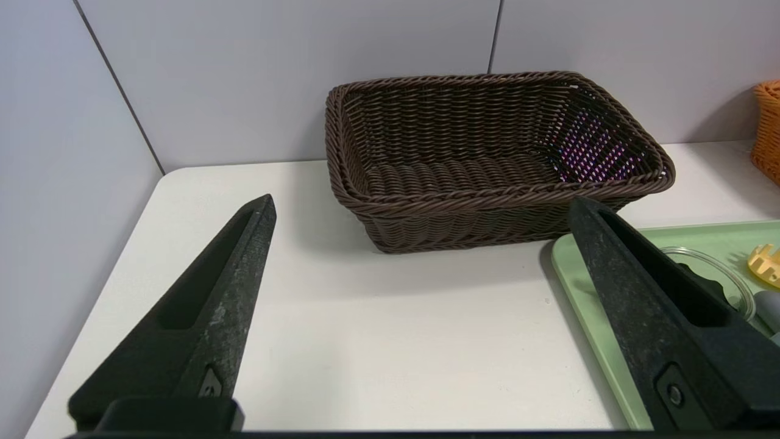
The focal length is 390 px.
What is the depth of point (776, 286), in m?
0.354
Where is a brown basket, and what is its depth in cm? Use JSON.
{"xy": [487, 159], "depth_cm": 48.7}
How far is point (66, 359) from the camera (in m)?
0.325
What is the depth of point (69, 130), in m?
0.347
